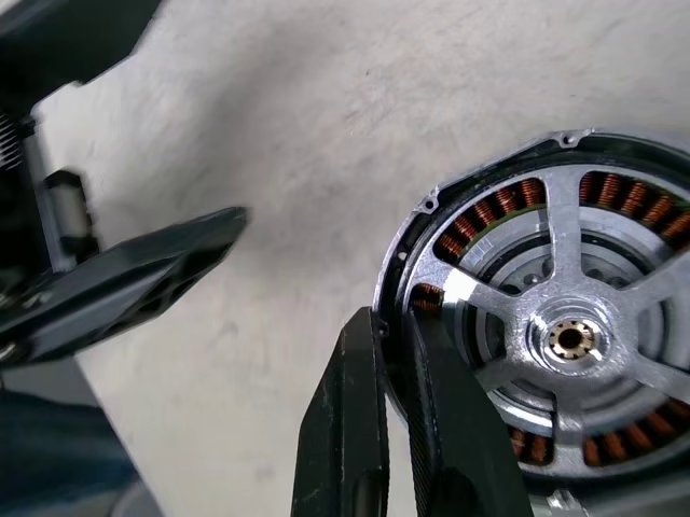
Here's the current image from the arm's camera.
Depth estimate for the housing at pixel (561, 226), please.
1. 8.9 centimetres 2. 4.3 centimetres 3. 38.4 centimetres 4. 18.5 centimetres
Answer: 1
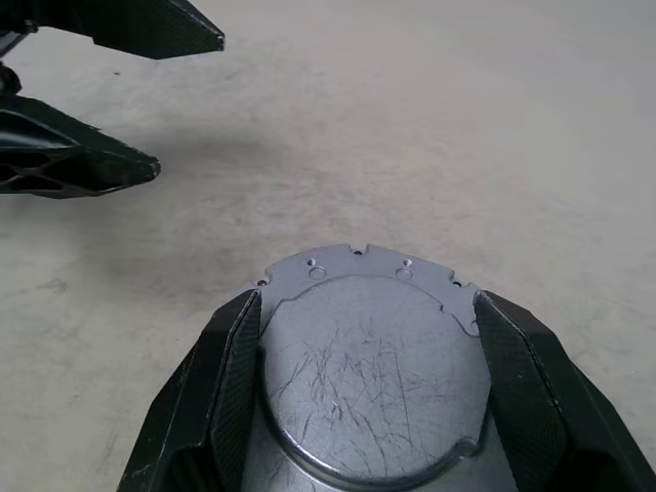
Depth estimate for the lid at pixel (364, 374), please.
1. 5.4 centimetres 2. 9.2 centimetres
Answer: 2
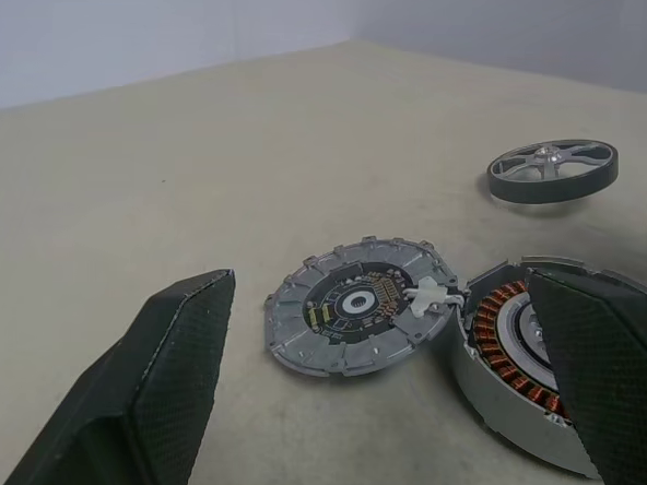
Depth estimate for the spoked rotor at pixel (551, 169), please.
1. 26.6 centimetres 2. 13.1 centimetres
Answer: 1
